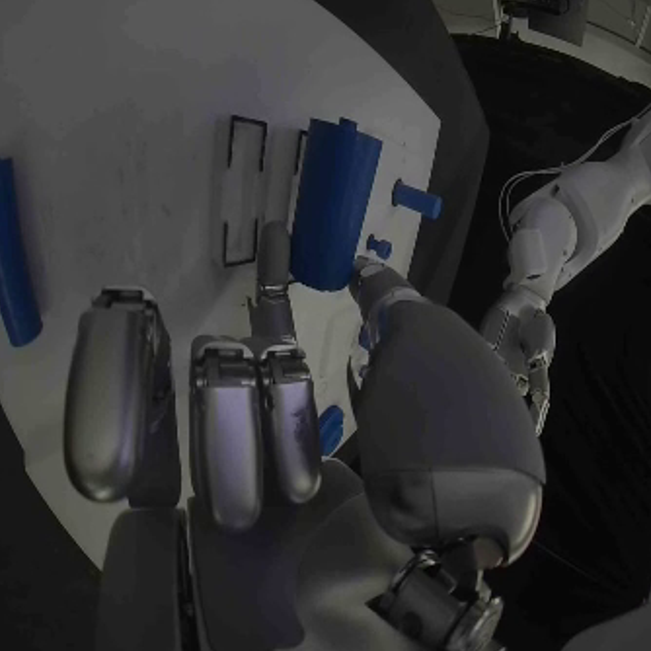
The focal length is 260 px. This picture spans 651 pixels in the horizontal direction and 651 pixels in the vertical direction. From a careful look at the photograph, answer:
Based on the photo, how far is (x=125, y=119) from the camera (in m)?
0.069

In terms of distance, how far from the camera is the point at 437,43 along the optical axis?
20.8 cm

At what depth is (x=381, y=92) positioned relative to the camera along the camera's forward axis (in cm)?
17.0

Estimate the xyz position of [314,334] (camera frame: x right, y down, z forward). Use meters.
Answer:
(-0.009, 0.006, 0.218)

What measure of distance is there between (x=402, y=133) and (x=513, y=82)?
4.287 ft

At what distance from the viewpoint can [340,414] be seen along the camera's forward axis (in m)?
0.304

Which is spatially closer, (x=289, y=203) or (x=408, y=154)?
(x=289, y=203)

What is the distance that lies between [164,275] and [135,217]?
2.6 cm

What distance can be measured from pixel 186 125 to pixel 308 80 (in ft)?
0.244

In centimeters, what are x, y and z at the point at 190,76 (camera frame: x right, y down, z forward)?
(-5.6, -8.2, 8.0)

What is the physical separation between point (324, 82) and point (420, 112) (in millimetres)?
148

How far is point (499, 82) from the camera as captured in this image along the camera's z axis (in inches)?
35.02

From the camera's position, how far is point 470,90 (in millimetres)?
327

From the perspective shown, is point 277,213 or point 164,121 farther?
point 277,213

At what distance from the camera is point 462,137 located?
1.179ft

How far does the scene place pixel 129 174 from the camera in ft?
0.258

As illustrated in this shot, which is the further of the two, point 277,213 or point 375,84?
point 375,84

